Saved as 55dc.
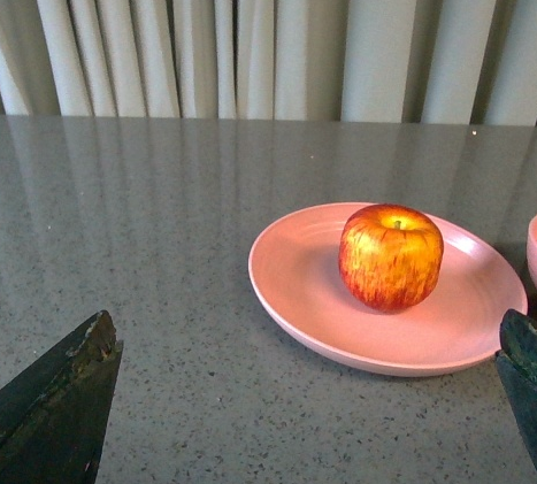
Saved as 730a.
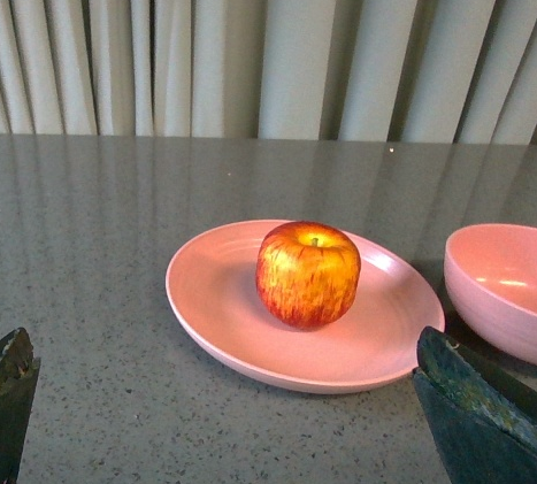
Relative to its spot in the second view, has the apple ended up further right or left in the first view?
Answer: right
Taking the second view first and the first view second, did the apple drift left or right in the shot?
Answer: right
